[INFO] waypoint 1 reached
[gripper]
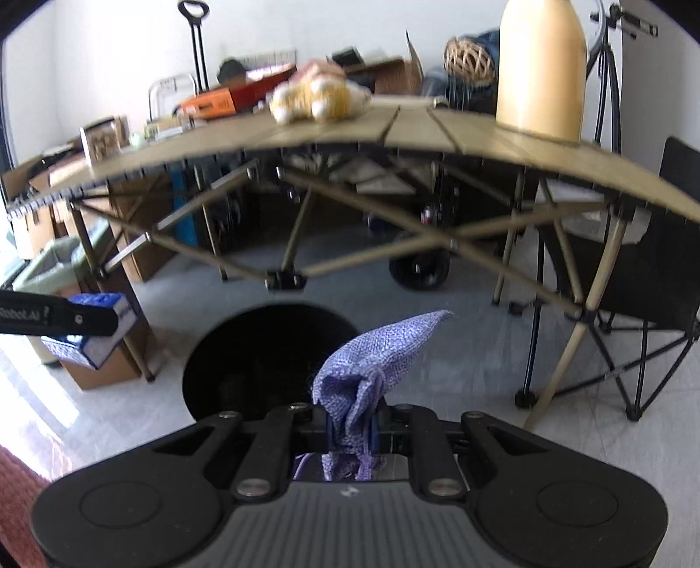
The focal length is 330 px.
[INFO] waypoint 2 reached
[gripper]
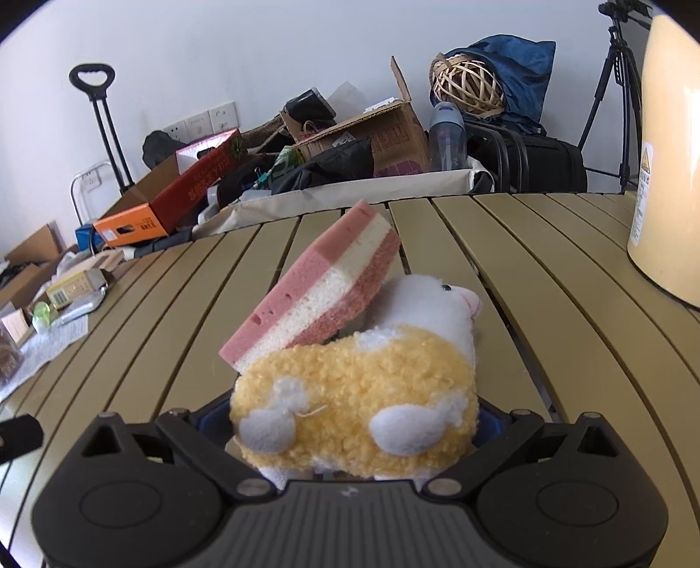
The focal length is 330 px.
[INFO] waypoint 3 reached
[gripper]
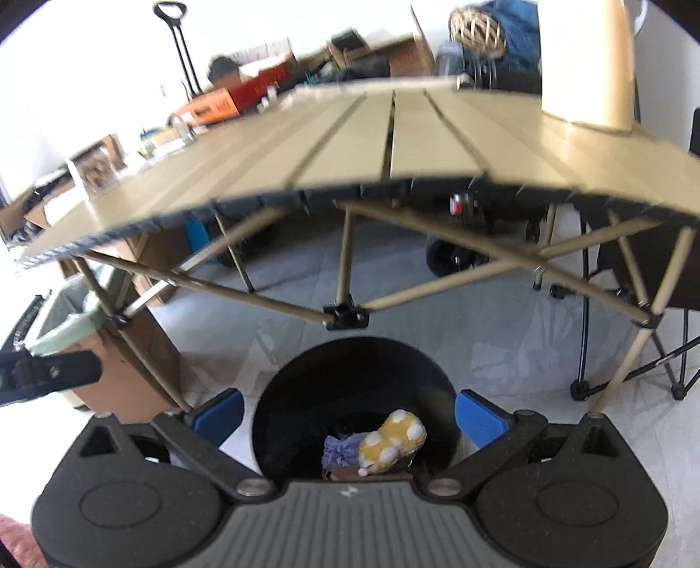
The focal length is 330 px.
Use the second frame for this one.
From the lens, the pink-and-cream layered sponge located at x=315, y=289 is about 4.8 in away.
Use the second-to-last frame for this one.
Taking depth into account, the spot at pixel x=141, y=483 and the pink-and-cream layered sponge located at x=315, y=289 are 3.6 in apart.
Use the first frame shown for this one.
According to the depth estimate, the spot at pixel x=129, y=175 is 9.8 in from the camera.
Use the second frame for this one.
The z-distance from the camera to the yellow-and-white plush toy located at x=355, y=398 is 3.6 in.
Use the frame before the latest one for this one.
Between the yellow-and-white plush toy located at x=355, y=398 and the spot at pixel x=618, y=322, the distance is 7.9 in.
